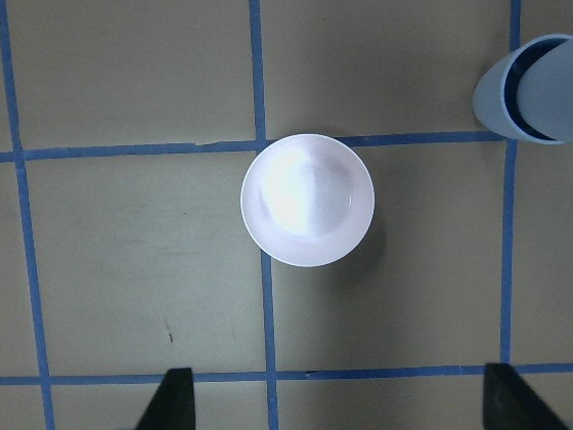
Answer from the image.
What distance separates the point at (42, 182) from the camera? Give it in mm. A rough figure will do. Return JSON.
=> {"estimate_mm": 476}
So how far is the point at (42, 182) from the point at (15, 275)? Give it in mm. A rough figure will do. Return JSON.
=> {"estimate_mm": 102}
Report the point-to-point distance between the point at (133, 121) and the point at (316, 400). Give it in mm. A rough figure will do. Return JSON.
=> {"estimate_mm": 339}
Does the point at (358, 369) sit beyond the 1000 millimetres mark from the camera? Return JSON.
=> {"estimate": false}
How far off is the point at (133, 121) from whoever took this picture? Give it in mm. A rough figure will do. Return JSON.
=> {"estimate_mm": 461}
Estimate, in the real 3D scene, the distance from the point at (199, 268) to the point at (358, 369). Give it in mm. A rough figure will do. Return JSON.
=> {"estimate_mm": 194}
